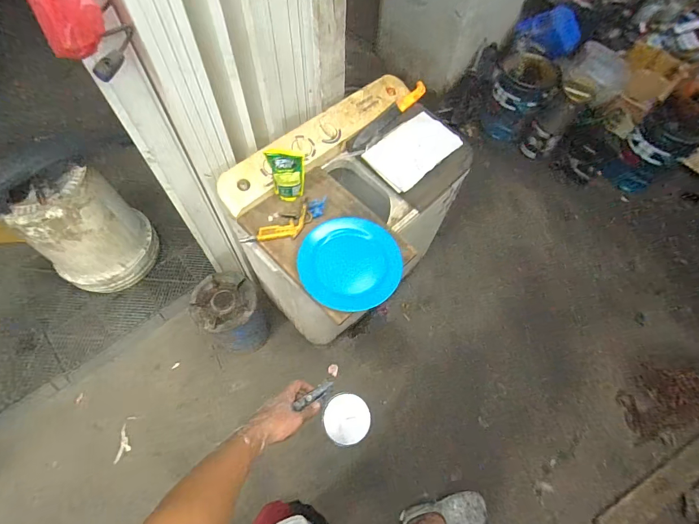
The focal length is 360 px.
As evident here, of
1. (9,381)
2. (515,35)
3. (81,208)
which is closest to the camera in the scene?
(81,208)

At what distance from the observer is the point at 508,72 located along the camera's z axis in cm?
194.1

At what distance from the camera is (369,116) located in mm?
1060

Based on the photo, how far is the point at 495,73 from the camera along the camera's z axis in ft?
6.644

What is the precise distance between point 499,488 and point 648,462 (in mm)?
625

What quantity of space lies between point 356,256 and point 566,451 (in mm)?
1180

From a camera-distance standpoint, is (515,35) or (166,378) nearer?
(166,378)

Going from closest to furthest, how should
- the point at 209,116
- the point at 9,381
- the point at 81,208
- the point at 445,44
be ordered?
the point at 209,116, the point at 81,208, the point at 9,381, the point at 445,44

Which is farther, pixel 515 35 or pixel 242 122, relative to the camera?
pixel 515 35

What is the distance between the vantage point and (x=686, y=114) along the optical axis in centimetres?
154.9

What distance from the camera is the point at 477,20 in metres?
1.900

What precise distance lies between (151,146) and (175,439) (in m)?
1.094

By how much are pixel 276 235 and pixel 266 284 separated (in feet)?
1.621

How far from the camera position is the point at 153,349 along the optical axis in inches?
59.13

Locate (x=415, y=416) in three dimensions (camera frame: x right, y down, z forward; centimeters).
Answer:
(28.2, 65.8, 151.3)

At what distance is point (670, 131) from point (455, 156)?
4.546 ft

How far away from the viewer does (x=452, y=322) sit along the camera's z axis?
163.4cm

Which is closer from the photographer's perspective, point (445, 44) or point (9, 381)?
point (9, 381)

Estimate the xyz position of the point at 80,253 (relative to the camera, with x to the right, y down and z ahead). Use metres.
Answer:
(-1.041, -0.032, 1.378)

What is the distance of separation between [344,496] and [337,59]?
4.859 ft

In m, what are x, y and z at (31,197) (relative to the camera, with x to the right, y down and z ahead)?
(-1.032, -0.210, 1.158)

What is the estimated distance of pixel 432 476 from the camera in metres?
1.414

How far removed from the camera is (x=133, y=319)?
1559mm
